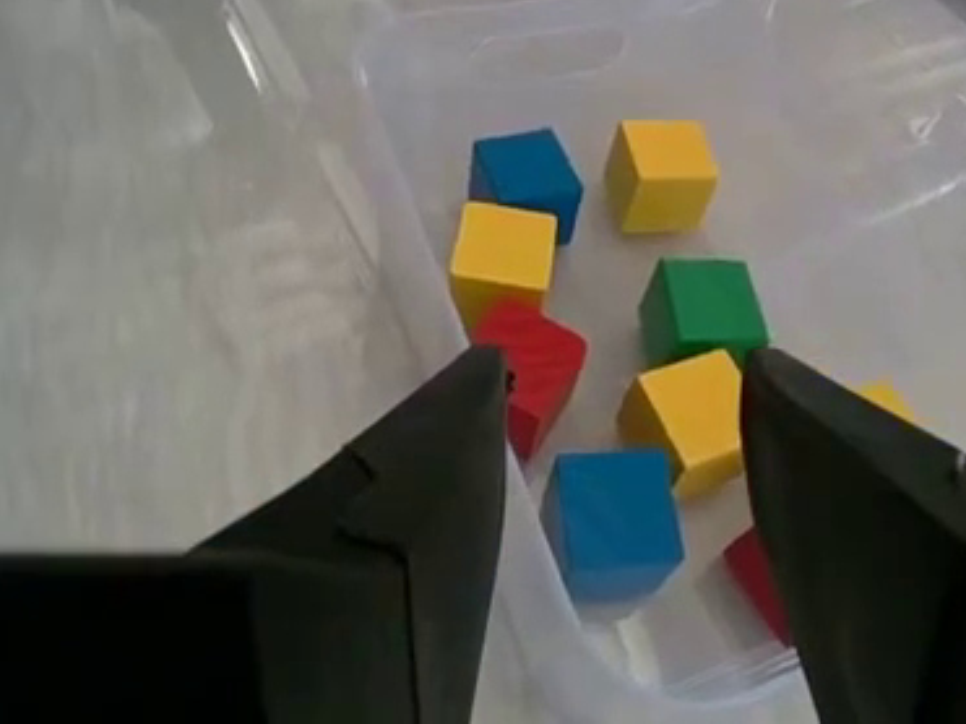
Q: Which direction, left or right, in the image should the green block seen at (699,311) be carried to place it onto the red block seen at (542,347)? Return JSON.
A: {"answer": "left"}
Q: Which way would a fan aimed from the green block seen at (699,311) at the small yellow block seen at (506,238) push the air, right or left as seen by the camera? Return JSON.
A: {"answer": "left"}
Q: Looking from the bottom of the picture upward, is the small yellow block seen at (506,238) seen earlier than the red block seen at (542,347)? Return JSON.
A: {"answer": "no"}
